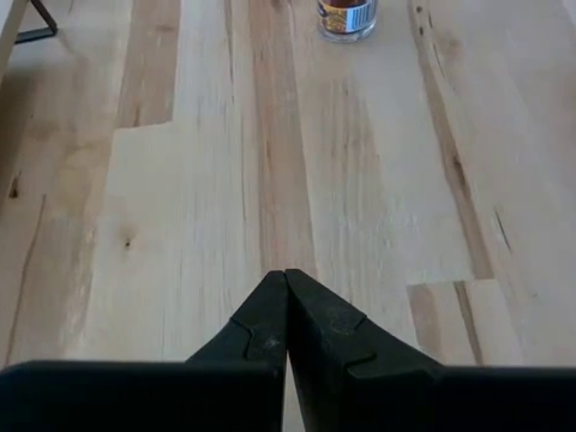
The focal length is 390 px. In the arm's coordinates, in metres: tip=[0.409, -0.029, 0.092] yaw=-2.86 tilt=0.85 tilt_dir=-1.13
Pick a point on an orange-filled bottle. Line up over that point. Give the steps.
Orange-filled bottle: pixel (347, 30)
Going straight down, the gripper lands at: (302, 347)
Error right in the image ≈ 0.047 m
Error up in the image ≈ 0.203 m
Image right, in the arm's axes = (cos(yaw), sin(yaw)) = (cos(-2.86), sin(-2.86)) = (-0.961, -0.278)
Image up, in the arm's axes = (-sin(yaw), cos(yaw)) = (0.278, -0.961)
Move = error right × image right + error up × image up = 0.047 × (-0.961, -0.278) + 0.203 × (0.278, -0.961) = (0.011, -0.208) m
Goal = tip + move = (0.409, -0.029) + (0.011, -0.208) = (0.420, -0.237) m
Distance to move = √(0.011² + (-0.208)²) = 0.208 m
Lined up to begin with (within 0.02 m)? 0.208 ≥ 0.02, so no
